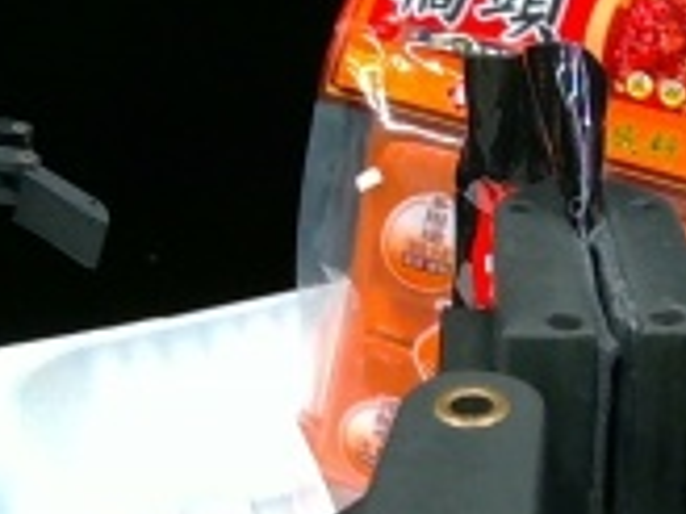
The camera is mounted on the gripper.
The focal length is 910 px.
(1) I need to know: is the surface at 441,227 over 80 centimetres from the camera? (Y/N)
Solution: N
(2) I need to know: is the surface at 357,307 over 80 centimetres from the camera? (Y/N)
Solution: N
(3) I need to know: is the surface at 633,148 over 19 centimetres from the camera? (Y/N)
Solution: Y
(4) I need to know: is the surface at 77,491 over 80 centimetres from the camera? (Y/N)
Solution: N
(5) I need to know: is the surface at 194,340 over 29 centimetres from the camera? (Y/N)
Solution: Y
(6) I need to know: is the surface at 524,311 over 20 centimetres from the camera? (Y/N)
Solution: N
